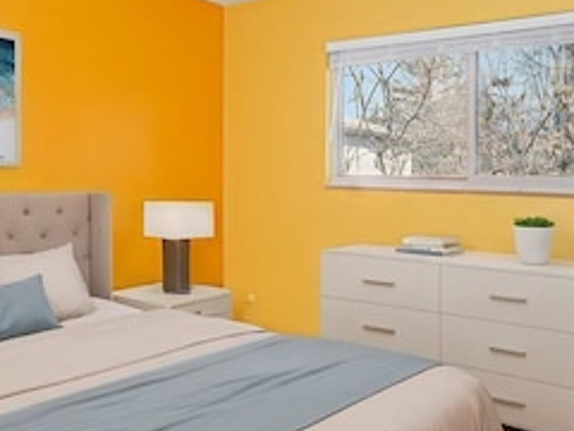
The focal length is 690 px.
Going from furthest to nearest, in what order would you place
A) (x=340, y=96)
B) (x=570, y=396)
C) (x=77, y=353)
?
(x=340, y=96)
(x=570, y=396)
(x=77, y=353)

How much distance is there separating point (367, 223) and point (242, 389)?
238 cm

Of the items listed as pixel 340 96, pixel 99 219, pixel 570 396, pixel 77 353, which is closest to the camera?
pixel 77 353

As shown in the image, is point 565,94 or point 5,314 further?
point 565,94

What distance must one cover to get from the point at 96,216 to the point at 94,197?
0.11 meters

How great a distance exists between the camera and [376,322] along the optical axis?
391 cm

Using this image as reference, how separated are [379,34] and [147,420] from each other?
10.2ft

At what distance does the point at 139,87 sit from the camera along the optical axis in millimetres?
4402

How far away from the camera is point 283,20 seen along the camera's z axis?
4.82 meters

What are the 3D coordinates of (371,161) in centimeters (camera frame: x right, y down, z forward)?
(54, -36, 456)

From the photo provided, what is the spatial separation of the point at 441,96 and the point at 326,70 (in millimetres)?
807

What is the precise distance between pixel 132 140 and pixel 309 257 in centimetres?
144

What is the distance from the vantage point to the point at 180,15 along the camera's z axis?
4.70 m

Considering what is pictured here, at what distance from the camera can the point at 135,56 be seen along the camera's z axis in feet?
14.3

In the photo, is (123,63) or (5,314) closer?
(5,314)

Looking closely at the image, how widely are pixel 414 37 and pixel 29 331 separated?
9.18 feet

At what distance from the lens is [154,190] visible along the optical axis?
457 centimetres

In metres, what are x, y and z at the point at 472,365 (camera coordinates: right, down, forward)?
(0.91, 0.74, 3.59)

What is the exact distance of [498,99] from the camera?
404cm

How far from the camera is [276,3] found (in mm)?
4848

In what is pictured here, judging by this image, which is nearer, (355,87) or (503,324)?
(503,324)

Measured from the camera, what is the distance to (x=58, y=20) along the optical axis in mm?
3843

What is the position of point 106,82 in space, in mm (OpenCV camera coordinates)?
(-1121, -823, 4168)
